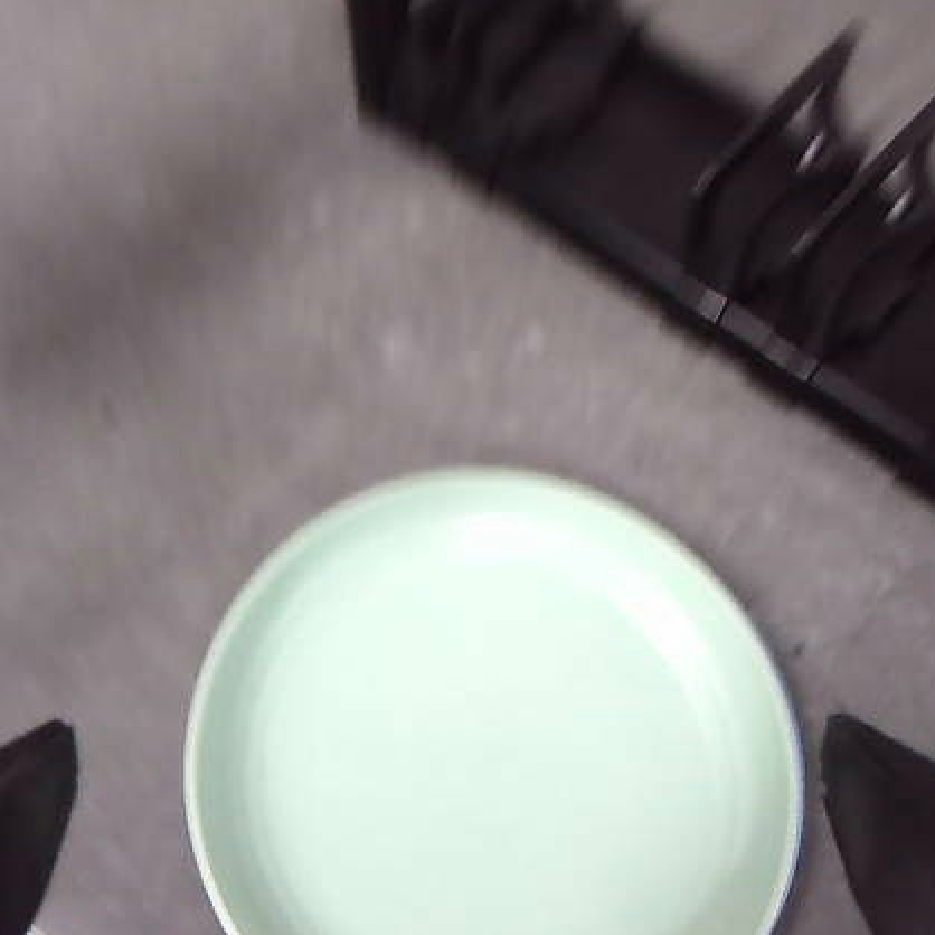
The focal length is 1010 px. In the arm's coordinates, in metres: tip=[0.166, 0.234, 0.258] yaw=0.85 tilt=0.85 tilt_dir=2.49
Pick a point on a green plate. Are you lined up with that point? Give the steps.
Green plate: pixel (497, 757)
Going straight down, the gripper lands at: (498, 928)
Gap right in the picture ≈ 0.001 m
Gap up in the picture ≈ 0.057 m
Picture right, in the arm's axes = (cos(yaw), sin(yaw)) = (cos(0.85), sin(0.85)) = (0.660, 0.751)
Picture up, in the arm's axes = (-sin(yaw), cos(yaw)) = (-0.751, 0.660)
Move = gap right × picture right + gap up × picture up = 0.001 × (0.660, 0.751) + 0.057 × (-0.751, 0.660) = (-0.042, 0.038) m
Goal = tip + move = (0.166, 0.234) + (-0.042, 0.038) = (0.124, 0.272) m
Distance to move = √((-0.042)² + 0.038²) = 0.057 m
Lined up (within 0.02 m)? 0.057 ≥ 0.02, so no
